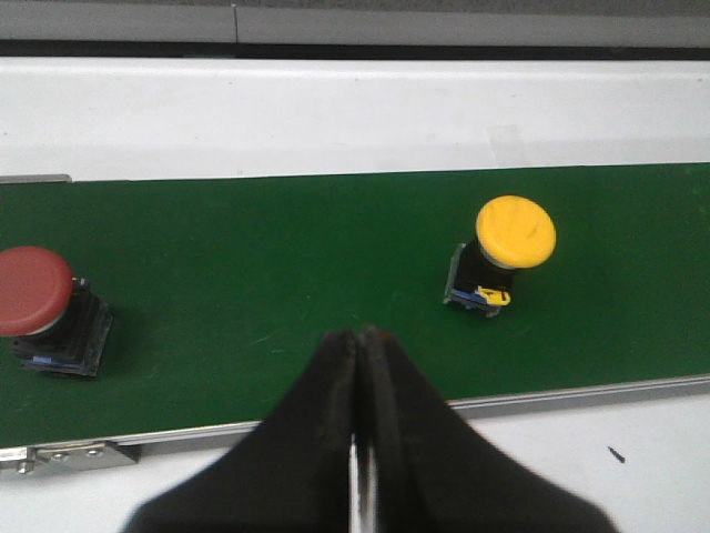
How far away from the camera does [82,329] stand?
0.253 meters

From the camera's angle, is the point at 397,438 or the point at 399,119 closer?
the point at 397,438

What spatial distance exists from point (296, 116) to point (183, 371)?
241 mm

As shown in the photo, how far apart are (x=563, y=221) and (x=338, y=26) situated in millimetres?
244

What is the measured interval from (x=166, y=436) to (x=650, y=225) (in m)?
0.314

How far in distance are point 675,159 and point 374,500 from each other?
48.8cm

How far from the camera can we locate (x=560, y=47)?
509 mm

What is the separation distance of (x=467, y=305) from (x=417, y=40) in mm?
277

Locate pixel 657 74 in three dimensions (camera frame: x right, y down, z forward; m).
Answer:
(0.286, -0.158, 0.521)

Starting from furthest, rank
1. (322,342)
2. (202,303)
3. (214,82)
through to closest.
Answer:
(214,82), (202,303), (322,342)

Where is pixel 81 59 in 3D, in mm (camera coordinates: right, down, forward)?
(-223, -148, 446)

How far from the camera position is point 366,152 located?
1.436 feet

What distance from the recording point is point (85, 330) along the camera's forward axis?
0.256 meters

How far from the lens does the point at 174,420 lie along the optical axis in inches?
10.54

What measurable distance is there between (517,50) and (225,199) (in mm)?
325

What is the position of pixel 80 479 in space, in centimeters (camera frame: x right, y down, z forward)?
(-15.6, 13.5, 31.1)

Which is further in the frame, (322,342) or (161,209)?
(161,209)

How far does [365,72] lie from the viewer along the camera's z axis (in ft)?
1.565

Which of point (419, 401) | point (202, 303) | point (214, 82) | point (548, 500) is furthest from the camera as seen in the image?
point (214, 82)

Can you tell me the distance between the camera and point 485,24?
46.8 centimetres

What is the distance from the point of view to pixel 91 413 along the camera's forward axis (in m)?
0.264

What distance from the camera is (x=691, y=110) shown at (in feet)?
1.653

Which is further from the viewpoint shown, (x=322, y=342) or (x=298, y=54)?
(x=298, y=54)
